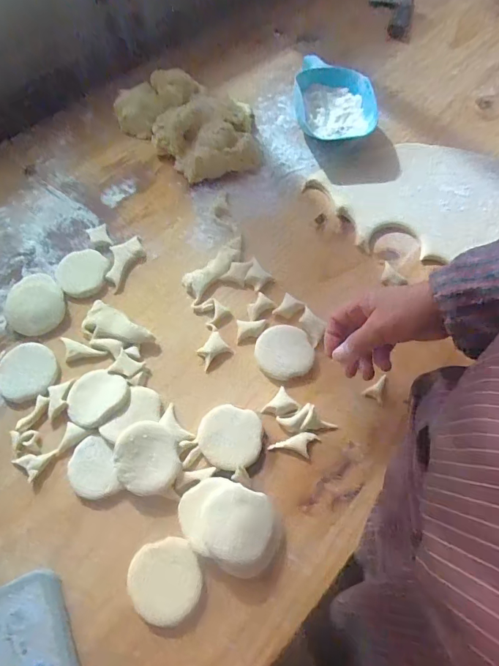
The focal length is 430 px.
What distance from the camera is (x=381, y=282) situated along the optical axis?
599 mm

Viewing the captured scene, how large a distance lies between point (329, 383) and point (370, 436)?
0.258 ft

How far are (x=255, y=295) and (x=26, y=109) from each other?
0.555m

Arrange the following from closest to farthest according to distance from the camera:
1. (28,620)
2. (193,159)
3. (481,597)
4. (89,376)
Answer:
(481,597)
(28,620)
(89,376)
(193,159)

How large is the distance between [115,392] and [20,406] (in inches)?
4.59

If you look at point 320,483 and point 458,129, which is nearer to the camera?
point 320,483

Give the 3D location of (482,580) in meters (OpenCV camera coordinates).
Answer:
(0.099, 0.105, 0.182)

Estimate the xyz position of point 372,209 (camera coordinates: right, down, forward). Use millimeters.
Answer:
(186, -187, 651)

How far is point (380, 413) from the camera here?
1.702 feet

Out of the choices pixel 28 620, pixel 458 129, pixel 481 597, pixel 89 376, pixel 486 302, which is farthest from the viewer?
pixel 458 129

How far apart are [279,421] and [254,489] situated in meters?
0.079

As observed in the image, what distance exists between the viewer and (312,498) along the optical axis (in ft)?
1.553

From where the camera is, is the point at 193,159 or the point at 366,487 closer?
the point at 366,487

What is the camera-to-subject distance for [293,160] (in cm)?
70.9

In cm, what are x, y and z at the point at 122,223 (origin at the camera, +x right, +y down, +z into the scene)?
(-19.1, -16.5, 64.6)

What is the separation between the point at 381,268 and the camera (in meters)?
0.613

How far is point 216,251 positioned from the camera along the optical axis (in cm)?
61.4

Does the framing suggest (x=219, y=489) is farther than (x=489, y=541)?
Yes

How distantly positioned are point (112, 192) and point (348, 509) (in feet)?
1.859

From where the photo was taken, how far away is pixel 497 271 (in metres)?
0.363

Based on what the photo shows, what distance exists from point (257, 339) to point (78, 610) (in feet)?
1.130

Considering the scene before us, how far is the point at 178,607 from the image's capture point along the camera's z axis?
0.423 meters

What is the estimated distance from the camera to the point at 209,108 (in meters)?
0.671
